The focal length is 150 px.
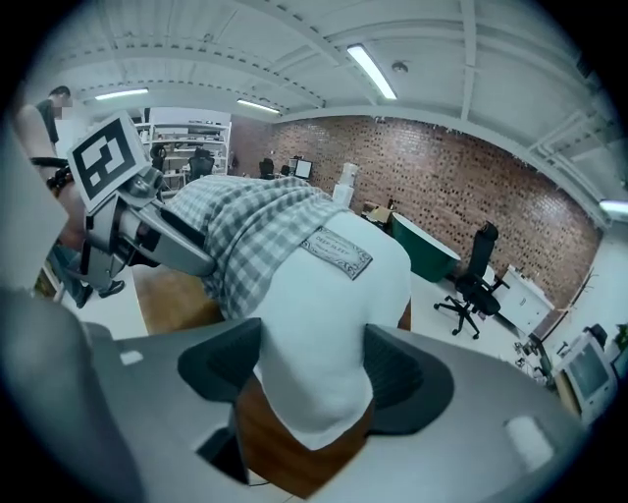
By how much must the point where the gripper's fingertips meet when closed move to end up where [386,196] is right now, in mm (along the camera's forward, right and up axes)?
(2546, 1428, 1030)

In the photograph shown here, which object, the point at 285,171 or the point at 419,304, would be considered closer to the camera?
the point at 419,304

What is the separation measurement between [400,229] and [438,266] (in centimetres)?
79.9

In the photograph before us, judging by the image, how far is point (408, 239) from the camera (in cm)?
202.4

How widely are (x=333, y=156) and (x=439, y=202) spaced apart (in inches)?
95.67

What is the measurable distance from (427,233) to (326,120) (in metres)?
3.42

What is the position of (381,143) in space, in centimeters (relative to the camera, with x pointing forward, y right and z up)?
(242.9, 133.4, 202.0)

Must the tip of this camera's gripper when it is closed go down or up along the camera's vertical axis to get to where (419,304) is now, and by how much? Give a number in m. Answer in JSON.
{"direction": "down", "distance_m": 0.607}

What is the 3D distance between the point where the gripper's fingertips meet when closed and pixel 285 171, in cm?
400.4

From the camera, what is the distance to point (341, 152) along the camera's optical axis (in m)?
3.00

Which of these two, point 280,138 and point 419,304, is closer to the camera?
point 419,304

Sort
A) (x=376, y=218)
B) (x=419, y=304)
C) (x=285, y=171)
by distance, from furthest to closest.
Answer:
(x=285, y=171) → (x=376, y=218) → (x=419, y=304)

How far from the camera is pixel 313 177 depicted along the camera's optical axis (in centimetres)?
365.2

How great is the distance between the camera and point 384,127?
7.519 feet

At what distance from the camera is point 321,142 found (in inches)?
128.30

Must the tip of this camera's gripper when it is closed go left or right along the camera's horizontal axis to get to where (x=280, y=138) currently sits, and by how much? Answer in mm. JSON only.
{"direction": "left", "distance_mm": 1041}

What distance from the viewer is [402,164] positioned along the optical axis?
2.30 metres

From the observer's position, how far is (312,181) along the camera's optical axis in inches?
145.31

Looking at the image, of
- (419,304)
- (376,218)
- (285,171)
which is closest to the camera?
(419,304)

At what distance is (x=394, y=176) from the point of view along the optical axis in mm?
2448

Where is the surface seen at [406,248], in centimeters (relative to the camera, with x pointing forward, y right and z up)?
(208.0, 144.3, -1.2)

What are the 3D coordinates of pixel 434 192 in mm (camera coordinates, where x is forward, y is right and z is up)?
(2072, 2090, 952)

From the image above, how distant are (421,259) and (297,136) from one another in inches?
168.58

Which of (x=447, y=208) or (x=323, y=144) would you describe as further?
(x=323, y=144)

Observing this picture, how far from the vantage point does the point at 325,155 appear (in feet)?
10.78

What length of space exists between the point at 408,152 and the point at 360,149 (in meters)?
0.98

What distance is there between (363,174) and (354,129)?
3.479ft
